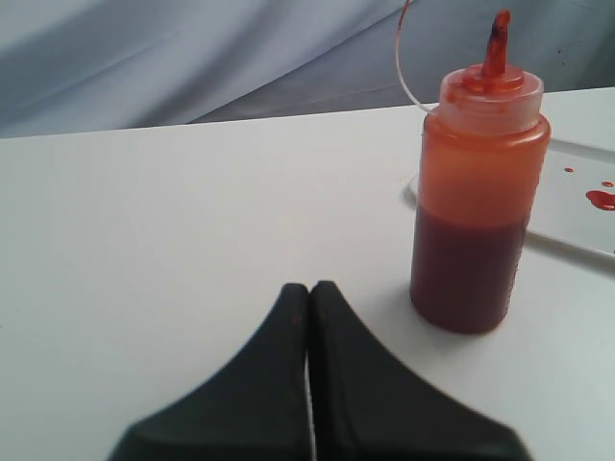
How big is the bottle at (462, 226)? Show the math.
True size ~ 19.1 cm
Endpoints: (438, 325), (506, 52)
Apparent size = sqrt((506 - 438)**2 + (325 - 52)**2) = 281 px
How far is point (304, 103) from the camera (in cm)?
124.5
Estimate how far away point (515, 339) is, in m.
0.337
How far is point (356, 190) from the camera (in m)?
0.516
